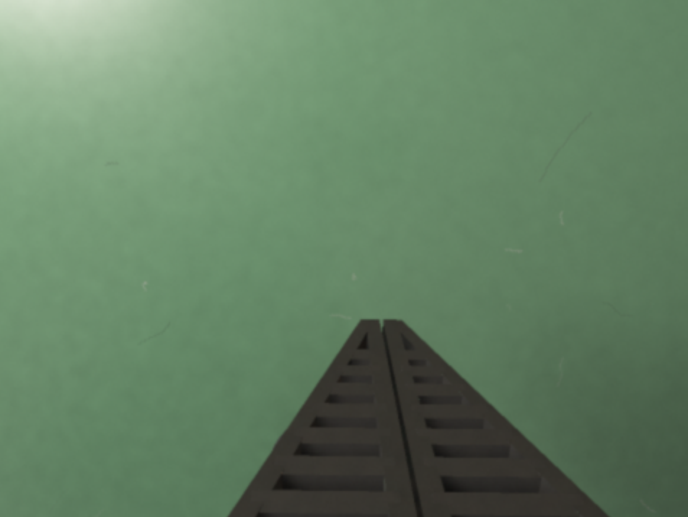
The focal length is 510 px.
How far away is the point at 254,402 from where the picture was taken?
256mm

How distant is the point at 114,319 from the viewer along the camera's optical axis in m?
0.239

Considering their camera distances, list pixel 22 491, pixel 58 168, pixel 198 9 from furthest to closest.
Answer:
pixel 22 491 → pixel 58 168 → pixel 198 9

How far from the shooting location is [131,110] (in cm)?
20.5

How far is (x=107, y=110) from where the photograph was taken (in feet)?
0.672

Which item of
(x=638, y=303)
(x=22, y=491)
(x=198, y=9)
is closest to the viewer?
(x=198, y=9)

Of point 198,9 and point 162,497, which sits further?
point 162,497

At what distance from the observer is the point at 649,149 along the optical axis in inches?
8.35

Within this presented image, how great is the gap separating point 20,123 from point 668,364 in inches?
12.33

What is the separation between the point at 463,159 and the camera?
0.699 feet

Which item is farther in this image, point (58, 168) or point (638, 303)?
point (638, 303)

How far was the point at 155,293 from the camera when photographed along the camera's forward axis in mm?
234

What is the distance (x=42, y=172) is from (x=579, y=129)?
0.225 m

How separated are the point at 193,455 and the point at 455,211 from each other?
18.4 centimetres

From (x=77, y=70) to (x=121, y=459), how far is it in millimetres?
194

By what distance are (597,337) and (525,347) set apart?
0.034 metres

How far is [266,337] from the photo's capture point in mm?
243

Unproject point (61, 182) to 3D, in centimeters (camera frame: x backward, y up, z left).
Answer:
(-21.6, 3.2, 12.1)

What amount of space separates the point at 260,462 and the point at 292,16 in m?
0.216

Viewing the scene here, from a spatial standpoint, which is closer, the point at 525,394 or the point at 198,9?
the point at 198,9

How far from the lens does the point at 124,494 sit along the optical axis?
0.277 metres

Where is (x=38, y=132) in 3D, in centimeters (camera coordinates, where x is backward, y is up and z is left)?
(-20.8, 5.2, 12.6)

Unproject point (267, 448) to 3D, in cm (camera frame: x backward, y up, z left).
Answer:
(-26.7, -9.9, 4.0)
